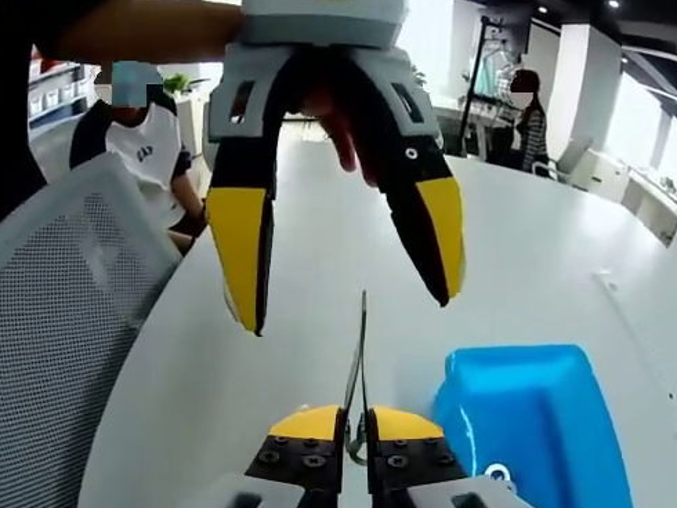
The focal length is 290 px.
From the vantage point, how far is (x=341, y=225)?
0.372m

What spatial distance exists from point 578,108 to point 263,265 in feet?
14.632

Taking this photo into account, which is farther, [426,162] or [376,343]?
[376,343]

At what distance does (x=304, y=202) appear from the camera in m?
0.423

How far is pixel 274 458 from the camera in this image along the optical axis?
0.064 m

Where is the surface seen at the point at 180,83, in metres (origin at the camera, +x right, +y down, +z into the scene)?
(-1.933, -2.091, 2.718)

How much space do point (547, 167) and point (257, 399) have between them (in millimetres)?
2172

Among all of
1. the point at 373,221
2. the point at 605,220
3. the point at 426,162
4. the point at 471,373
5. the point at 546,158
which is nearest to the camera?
the point at 426,162

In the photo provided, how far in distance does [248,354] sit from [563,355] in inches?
9.66

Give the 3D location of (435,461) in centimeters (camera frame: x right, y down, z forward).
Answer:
(2.6, 5.8, 6.3)

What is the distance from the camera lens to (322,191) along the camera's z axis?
456mm

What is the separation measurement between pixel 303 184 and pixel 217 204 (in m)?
0.398

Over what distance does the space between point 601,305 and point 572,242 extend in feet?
0.538

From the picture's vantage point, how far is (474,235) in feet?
1.227

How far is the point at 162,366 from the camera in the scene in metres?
0.194

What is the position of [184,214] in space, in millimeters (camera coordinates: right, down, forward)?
(-489, -132, 833)

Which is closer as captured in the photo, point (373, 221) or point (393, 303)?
point (393, 303)

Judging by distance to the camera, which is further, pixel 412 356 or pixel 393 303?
pixel 393 303

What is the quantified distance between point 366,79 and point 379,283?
0.205 m

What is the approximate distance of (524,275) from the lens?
1.013ft

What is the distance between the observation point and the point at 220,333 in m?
0.228

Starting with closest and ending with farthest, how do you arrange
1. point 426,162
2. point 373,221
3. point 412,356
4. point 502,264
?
1. point 426,162
2. point 412,356
3. point 502,264
4. point 373,221

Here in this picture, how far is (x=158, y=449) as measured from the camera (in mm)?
139
